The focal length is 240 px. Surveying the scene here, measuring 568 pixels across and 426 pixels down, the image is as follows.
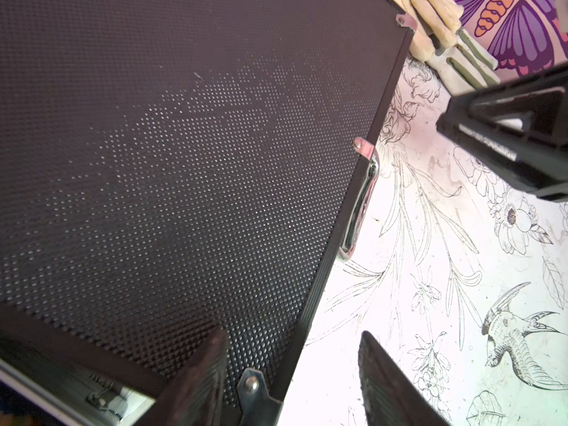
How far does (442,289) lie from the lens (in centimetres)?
22.3

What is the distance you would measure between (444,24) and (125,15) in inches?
14.26

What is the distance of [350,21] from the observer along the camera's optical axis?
0.567ft

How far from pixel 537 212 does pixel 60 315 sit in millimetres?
477

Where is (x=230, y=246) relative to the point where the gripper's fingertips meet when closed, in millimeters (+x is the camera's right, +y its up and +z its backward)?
(-28, 35, -13)

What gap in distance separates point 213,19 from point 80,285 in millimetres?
139

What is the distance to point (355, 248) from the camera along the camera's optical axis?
20.0 centimetres

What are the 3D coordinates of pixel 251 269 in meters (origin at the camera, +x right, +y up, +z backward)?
(-0.015, -0.024, -0.110)

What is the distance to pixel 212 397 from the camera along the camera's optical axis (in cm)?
8.3

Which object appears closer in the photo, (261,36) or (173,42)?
(173,42)

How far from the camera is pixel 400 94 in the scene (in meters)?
0.268

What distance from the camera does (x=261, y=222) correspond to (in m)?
0.116

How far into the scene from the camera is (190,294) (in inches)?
3.93

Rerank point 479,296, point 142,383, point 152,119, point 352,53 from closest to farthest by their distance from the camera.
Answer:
point 142,383 < point 152,119 < point 352,53 < point 479,296

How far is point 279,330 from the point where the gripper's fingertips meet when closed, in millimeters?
12

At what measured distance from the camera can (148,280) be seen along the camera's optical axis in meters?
0.096

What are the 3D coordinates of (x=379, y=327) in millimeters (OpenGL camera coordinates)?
(78, -87, -192)

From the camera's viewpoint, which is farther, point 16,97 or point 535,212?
point 535,212

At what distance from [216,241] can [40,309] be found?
2.36 inches

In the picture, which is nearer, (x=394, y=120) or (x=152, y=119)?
(x=152, y=119)

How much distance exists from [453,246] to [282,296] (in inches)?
8.69

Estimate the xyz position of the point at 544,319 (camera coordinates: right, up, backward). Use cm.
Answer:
(30.1, -11.5, -26.5)

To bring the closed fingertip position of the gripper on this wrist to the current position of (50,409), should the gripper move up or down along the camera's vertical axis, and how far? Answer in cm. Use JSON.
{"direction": "down", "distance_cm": 2.5}

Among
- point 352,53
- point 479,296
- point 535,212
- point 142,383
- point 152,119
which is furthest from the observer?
point 535,212

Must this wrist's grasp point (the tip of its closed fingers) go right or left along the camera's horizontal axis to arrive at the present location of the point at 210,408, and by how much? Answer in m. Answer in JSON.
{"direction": "left", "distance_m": 0.029}

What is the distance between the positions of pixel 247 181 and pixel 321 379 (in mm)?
140

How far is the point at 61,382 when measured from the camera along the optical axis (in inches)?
4.30
